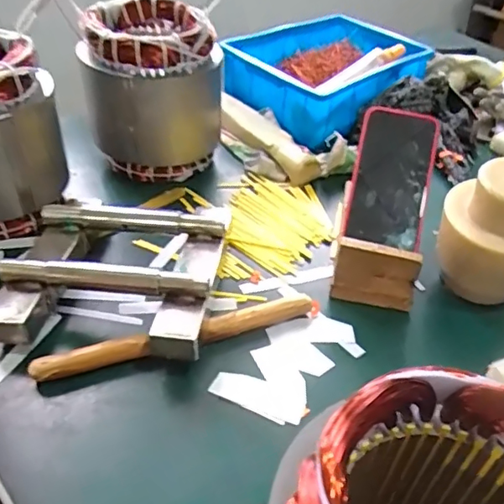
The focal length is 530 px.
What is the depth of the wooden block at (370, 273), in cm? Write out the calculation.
Edges: (335, 260), (418, 278)
Real size ≈ 8.3 cm
Size in pixels = sqrt((418 - 335)^2 + (278 - 260)^2) = 85 px
Depth = focal length * real size / size in pixels = 530 * 8.3 / 85 = 51.8 cm
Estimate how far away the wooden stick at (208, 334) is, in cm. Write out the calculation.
Edges: (28, 374), (316, 304)
Real size ≈ 26.4 cm
Size in pixels = sqrt((316 - 28)^2 + (374 - 304)^2) = 296 px
Depth = focal length * real size / size in pixels = 530 * 26.4 / 296 = 47.3 cm
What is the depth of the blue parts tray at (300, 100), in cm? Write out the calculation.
Edges: (223, 91), (431, 48)
Real size ≈ 32.5 cm
Size in pixels = sqrt((431 - 223)^2 + (91 - 48)^2) = 212 px
Depth = focal length * real size / size in pixels = 530 * 32.5 / 212 = 81.2 cm
